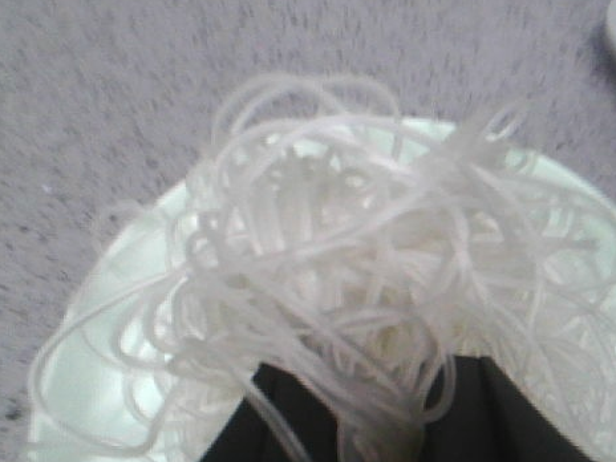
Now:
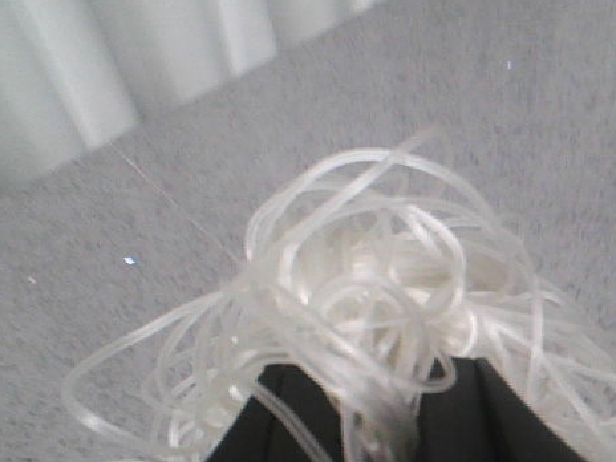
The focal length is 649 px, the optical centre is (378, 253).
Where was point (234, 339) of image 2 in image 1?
moved
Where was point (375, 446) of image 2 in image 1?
moved
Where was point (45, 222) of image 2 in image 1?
out of view
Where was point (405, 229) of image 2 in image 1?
moved
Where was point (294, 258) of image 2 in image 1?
moved
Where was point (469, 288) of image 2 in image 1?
moved
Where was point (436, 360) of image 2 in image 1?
moved
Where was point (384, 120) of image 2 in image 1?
out of view
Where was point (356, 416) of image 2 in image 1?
moved
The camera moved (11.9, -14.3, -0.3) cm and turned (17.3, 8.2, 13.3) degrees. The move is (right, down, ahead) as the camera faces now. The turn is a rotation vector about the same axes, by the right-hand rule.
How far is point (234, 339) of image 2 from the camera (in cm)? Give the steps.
Same point in image 1: it moved, so can't triangulate
Depth ≈ 12.5 cm
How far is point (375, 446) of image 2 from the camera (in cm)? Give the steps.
Same point in image 1: it moved, so can't triangulate
Depth ≈ 9.9 cm
